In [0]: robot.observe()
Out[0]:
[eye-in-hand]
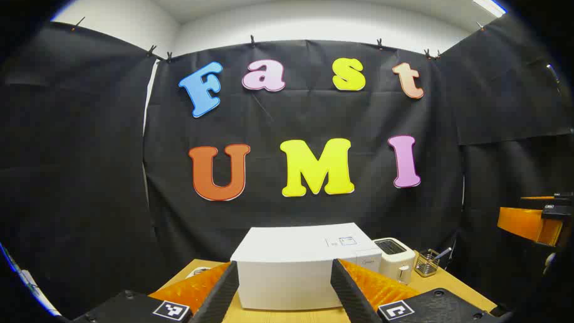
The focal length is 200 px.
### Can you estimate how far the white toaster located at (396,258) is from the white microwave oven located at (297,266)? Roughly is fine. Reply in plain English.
The estimated distance from the white toaster located at (396,258) to the white microwave oven located at (297,266) is 32 centimeters.

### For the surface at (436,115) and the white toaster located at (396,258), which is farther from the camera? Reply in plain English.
Between the white toaster located at (396,258) and the surface at (436,115), the one that lies farther from the camera is the surface at (436,115).

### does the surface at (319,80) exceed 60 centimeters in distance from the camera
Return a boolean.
true

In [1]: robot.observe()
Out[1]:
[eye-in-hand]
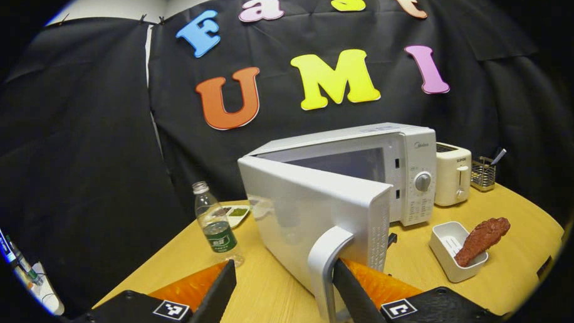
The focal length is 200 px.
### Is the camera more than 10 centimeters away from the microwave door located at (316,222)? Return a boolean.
true

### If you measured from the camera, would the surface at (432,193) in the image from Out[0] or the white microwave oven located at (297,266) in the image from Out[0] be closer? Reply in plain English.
Of the surface at (432,193) in the image from Out[0] and the white microwave oven located at (297,266) in the image from Out[0], the camera is closer to the white microwave oven located at (297,266) in the image from Out[0].

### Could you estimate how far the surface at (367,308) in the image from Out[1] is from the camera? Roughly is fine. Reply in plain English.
Relative to the camera, the surface at (367,308) in the image from Out[1] sits at a depth of 7 centimeters.

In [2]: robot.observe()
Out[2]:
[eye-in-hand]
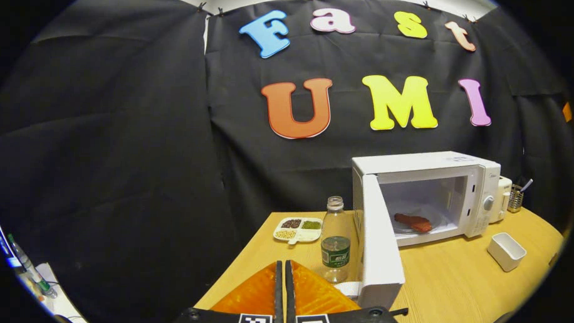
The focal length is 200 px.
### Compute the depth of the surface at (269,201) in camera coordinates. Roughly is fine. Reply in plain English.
The surface at (269,201) sits 87 centimeters from the camera.

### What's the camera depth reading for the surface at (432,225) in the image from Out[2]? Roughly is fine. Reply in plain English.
Measured from the camera, the surface at (432,225) in the image from Out[2] is 42 centimeters away.

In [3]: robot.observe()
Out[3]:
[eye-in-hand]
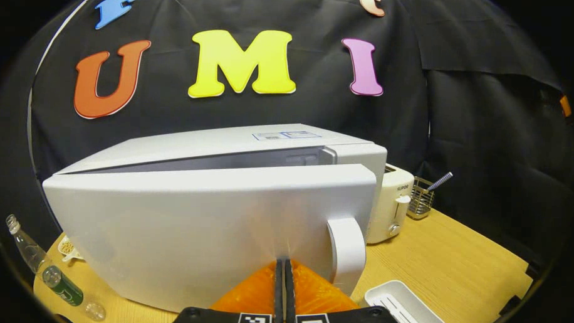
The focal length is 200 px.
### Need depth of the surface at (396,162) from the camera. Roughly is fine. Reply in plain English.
The surface at (396,162) is at a depth of 80 centimeters.

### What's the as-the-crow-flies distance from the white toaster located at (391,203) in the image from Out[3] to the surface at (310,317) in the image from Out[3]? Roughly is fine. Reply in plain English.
The Euclidean distance from the white toaster located at (391,203) in the image from Out[3] to the surface at (310,317) in the image from Out[3] measures 31 centimeters.

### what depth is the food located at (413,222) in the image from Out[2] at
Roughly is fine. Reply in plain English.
The food located at (413,222) in the image from Out[2] appears at a camera distance of 44 centimeters.

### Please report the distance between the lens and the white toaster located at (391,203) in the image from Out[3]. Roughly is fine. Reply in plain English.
The camera's distance to the white toaster located at (391,203) in the image from Out[3] comes out to 32 centimeters.

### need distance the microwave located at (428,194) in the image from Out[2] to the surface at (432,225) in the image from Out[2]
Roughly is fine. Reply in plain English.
Going straight from the microwave located at (428,194) in the image from Out[2] to the surface at (432,225) in the image from Out[2] covers 16 centimeters.

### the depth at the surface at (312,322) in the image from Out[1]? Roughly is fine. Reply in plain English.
The range from the camera to the surface at (312,322) in the image from Out[1] is 20 centimeters.

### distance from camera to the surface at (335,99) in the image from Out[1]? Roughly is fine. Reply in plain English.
The depth of the surface at (335,99) in the image from Out[1] is 76 centimeters.

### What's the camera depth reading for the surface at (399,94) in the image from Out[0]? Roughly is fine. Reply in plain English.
From the lens, the surface at (399,94) in the image from Out[0] is about 91 centimeters away.

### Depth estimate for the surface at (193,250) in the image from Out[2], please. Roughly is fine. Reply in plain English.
The depth of the surface at (193,250) in the image from Out[2] is 69 centimeters.

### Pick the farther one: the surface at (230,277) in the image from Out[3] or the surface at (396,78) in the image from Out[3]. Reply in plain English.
Comparing the surface at (230,277) in the image from Out[3] with the surface at (396,78) in the image from Out[3], the object at greater depth is the surface at (396,78) in the image from Out[3].

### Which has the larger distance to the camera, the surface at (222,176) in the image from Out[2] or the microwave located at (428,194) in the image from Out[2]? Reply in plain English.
Comparing the surface at (222,176) in the image from Out[2] with the microwave located at (428,194) in the image from Out[2], the object at greater depth is the surface at (222,176) in the image from Out[2].

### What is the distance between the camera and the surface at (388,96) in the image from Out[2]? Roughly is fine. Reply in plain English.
Seen from the camera, the surface at (388,96) in the image from Out[2] lies at a depth of 75 centimeters.

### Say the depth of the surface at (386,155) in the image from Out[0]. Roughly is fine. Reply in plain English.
The surface at (386,155) in the image from Out[0] has a depth from the camera of 88 centimeters.

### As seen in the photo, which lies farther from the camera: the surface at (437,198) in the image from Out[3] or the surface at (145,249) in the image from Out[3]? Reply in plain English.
Given the surface at (437,198) in the image from Out[3] and the surface at (145,249) in the image from Out[3], the farther one from the lens is the surface at (437,198) in the image from Out[3].

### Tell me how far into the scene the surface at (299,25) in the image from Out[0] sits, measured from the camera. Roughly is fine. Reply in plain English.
The surface at (299,25) in the image from Out[0] has a depth from the camera of 102 centimeters.

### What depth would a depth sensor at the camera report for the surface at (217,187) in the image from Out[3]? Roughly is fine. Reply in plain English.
In camera coordinates, the surface at (217,187) in the image from Out[3] has a depth of 11 centimeters.

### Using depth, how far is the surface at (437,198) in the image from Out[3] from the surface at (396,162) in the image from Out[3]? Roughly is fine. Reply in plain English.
Between the surface at (437,198) in the image from Out[3] and the surface at (396,162) in the image from Out[3], the distance is 34 centimeters.

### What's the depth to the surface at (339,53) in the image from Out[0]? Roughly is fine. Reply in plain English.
Judging by eye, the surface at (339,53) in the image from Out[0] is 97 centimeters from the camera.

